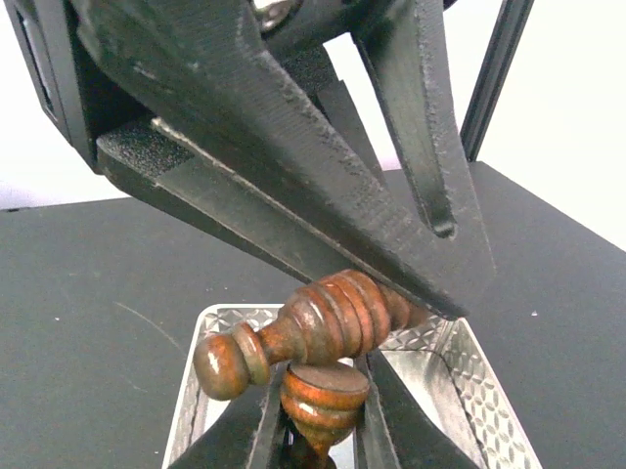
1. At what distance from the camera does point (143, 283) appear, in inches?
12.6 in
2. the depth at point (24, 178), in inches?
17.2 in
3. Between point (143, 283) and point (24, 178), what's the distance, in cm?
24.6 cm
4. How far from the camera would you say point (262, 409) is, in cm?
6.3 cm
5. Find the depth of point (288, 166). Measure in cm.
5.5 cm
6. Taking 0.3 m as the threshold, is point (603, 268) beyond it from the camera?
Yes
